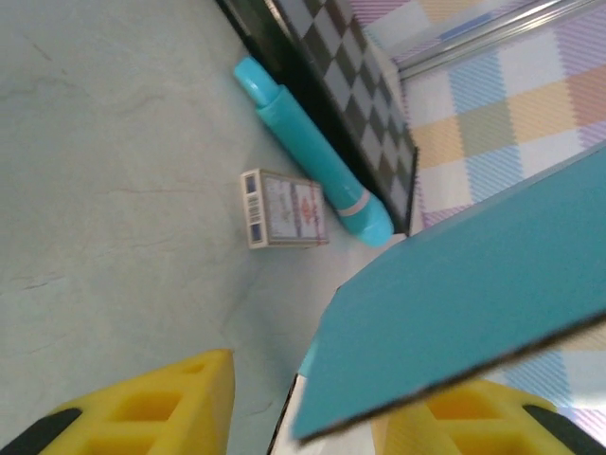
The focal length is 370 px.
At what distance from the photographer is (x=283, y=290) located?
0.306 metres

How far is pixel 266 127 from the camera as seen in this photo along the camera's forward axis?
0.328m

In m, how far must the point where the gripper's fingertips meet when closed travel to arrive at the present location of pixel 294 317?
0.222

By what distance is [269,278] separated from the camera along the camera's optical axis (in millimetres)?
294

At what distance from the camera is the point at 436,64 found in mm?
717

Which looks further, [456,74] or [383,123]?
[456,74]

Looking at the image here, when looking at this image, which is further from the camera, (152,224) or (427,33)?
(427,33)

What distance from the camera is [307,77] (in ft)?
1.084

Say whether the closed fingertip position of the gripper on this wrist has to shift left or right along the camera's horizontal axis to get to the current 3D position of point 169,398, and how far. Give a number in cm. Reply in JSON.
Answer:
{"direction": "left", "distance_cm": 2.5}

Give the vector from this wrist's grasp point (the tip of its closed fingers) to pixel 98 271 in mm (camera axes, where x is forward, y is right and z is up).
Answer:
(95, -102, 13)

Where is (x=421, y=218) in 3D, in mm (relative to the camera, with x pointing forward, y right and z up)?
(683, 228, 19)

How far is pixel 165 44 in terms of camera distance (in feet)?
0.820

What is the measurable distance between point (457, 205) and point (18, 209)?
2.255 ft

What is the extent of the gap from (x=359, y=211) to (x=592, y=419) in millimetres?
533

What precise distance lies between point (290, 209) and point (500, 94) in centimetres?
57.2

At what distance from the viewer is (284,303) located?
0.304 metres

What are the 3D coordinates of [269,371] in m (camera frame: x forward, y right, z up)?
(0.275, -0.021, -0.105)

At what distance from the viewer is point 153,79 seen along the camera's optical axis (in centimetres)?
23.7

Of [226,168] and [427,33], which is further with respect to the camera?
[427,33]

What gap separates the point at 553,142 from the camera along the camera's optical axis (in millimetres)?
620

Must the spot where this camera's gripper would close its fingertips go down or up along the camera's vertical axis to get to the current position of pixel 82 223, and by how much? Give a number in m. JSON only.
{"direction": "up", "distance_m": 0.038}

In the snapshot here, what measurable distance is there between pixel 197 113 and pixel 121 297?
5.43 inches

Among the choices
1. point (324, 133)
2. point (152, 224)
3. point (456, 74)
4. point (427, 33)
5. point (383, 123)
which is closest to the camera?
point (152, 224)

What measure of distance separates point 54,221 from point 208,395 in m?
0.148

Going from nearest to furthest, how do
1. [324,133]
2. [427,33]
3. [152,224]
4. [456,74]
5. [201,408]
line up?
[201,408], [152,224], [324,133], [427,33], [456,74]

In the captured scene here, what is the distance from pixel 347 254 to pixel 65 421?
14.14 inches

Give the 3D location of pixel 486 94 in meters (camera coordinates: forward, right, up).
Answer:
(0.683, 0.350, 0.249)
